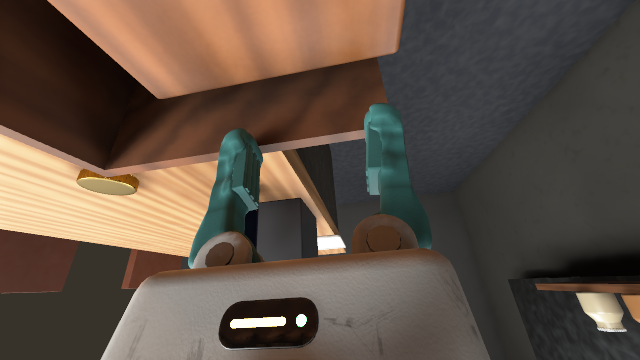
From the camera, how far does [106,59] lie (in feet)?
0.50

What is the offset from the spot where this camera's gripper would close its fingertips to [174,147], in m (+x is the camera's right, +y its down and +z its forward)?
(-0.082, 0.004, 0.019)

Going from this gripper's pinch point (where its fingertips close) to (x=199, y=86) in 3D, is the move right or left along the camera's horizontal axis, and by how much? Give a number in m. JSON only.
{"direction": "left", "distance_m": 0.058}

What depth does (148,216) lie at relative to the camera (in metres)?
0.57

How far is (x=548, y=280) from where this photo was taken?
1.39m

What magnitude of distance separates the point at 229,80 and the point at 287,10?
0.05m

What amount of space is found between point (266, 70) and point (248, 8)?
0.094 feet

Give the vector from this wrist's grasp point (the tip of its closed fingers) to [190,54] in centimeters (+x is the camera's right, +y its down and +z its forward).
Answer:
(-5.4, -3.4, -1.5)

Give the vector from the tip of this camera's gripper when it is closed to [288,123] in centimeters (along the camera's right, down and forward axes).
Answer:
(-1.3, -0.9, 1.1)

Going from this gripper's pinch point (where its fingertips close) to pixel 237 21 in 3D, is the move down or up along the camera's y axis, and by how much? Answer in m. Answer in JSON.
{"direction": "up", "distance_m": 0.041}

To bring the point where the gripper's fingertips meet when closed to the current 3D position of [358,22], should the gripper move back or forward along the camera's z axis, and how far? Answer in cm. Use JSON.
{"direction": "back", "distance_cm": 2.3}

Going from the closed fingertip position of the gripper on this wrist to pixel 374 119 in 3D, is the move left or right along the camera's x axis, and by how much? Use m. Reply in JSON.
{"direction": "right", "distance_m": 0.029}

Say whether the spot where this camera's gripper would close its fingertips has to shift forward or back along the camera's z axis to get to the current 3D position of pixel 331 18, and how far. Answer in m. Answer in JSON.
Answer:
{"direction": "back", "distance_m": 0.025}

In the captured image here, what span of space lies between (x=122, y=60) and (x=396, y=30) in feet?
0.41

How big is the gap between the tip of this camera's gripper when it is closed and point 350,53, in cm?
4.3

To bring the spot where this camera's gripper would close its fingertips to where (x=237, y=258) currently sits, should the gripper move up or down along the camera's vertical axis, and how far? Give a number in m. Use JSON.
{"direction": "down", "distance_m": 0.047}

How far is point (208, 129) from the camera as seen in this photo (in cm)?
14.1

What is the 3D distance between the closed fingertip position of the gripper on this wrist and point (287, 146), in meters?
0.02

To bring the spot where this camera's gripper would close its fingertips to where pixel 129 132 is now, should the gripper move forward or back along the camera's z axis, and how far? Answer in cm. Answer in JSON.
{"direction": "forward", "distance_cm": 3.1}

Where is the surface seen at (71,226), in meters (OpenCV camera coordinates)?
(-0.652, 0.122, 0.611)
